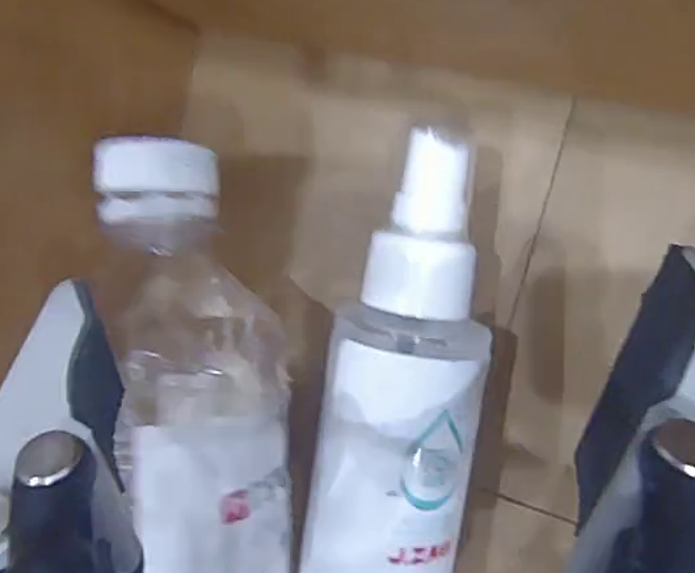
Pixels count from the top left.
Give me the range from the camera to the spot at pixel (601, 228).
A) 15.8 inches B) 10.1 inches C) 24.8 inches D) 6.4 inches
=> D
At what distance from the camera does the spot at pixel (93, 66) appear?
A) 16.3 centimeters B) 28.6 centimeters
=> A
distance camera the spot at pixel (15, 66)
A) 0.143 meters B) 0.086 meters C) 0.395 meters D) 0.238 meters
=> A
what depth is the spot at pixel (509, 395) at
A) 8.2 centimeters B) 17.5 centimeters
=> B
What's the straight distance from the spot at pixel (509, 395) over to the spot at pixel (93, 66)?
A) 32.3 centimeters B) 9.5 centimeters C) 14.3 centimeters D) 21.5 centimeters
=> C
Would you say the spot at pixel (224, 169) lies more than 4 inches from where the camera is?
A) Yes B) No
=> A
